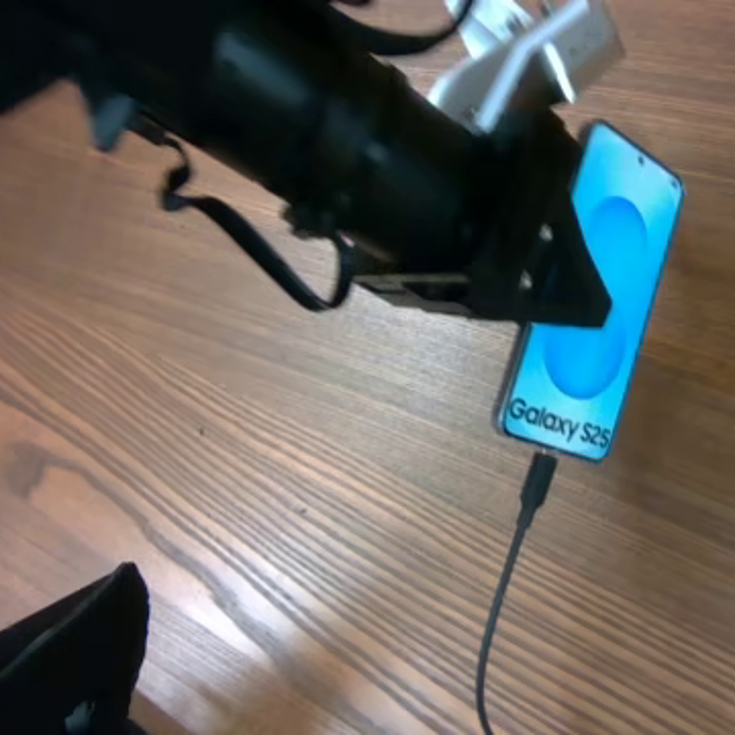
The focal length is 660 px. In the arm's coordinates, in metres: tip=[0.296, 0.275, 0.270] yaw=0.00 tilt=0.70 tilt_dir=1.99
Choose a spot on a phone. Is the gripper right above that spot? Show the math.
Phone: at (574, 360)
Spot straight below the gripper: (638, 530)
Error right in the picture ≈ -0.017 m
Error up in the picture ≈ 0.077 m
Picture right, in the arm's axes = (cos(yaw), sin(yaw)) = (cos(0.00), sin(0.00)) = (1.000, 0.000)
Picture up, in the arm's axes = (-sin(yaw), cos(yaw)) = (0.000, 1.000)
Move = error right · picture right + error up · picture up = -0.017 · (1.000, 0.000) + 0.077 · (0.000, 1.000) = (-0.017, 0.077) m
Target = tip + move = (0.296, 0.275) + (-0.017, 0.077) = (0.279, 0.352) m
Length of the move = √((-0.017)² + 0.077²) = 0.079 m
Lined up (within 0.02 m)? 0.079 ≥ 0.02, so no
